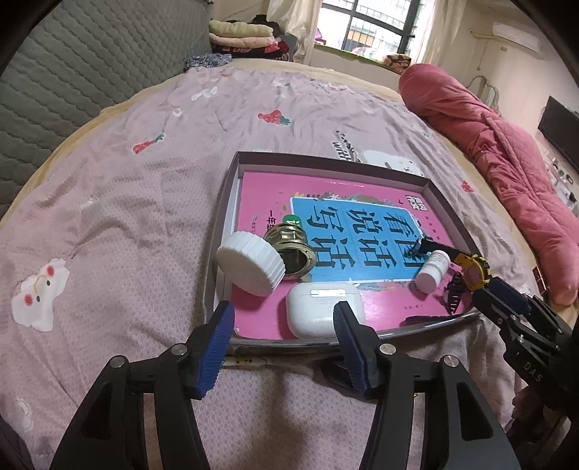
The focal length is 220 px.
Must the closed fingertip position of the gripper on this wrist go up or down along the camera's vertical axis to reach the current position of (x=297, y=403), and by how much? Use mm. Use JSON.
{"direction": "down", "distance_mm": 76}

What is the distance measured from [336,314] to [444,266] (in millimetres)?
157

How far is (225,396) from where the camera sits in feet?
0.402

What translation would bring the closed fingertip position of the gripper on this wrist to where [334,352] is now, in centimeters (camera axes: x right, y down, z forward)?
(3.6, 4.2, 1.9)

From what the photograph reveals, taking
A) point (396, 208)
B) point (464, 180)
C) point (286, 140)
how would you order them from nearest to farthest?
point (396, 208) → point (286, 140) → point (464, 180)

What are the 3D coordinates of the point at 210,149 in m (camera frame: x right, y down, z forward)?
(-0.113, -0.148, 0.297)

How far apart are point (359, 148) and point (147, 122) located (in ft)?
1.438

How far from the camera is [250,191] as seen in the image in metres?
0.251

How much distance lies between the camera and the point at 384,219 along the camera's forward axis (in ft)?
0.834

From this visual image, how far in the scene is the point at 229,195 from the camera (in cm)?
22.5

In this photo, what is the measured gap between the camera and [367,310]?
17.6 centimetres

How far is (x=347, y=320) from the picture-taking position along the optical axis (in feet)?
0.309

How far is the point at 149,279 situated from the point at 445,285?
0.299 meters

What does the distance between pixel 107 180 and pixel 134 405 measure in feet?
0.959

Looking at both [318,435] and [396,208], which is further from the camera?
[396,208]

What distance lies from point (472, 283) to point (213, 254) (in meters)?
0.275

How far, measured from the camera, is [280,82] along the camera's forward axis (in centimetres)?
59.0

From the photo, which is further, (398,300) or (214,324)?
(398,300)

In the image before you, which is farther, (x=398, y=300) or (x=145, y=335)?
(x=398, y=300)

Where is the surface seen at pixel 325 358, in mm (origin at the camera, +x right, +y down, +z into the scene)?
(29, 82, 150)

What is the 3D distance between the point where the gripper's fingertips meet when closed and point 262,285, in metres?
0.027

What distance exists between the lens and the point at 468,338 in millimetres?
170

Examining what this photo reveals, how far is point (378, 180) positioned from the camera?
11.72 inches

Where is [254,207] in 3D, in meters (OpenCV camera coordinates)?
(-0.034, -0.043, 0.237)

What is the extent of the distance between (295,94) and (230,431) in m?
0.700

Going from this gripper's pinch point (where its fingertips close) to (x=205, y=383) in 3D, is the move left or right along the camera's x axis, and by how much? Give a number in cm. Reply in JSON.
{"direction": "left", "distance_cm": 2.9}

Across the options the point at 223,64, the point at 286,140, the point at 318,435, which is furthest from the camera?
the point at 223,64
